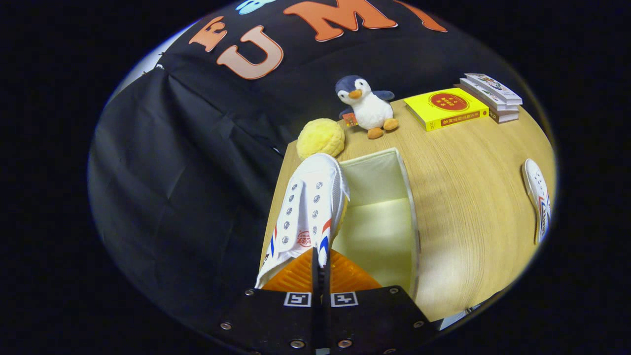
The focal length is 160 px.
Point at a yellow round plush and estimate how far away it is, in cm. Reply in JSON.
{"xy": [321, 138], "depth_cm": 44.3}
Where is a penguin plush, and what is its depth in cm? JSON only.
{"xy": [367, 105], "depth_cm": 40.0}
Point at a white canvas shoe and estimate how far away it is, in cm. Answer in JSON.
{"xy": [310, 207], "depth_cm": 16.2}
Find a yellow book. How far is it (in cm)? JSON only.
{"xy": [446, 109], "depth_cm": 31.7}
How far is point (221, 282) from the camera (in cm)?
50.9
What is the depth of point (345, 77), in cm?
36.1
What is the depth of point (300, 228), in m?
0.151
